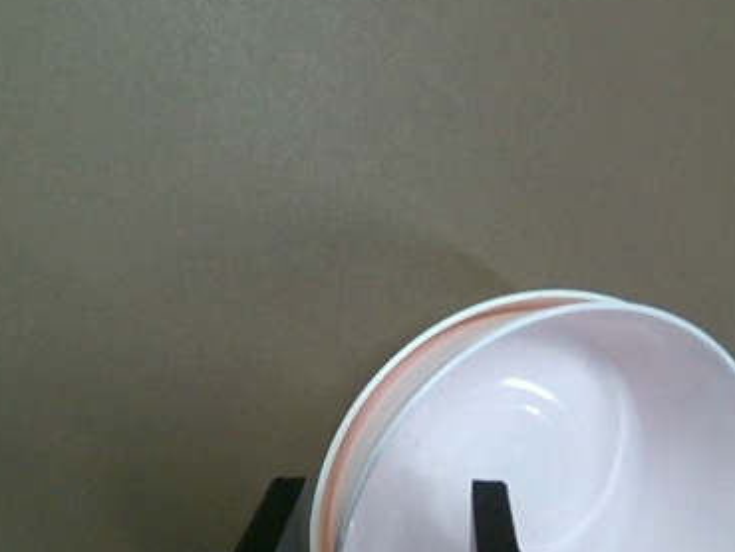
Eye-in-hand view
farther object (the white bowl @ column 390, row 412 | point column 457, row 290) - point column 457, row 290
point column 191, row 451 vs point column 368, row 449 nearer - point column 368, row 449
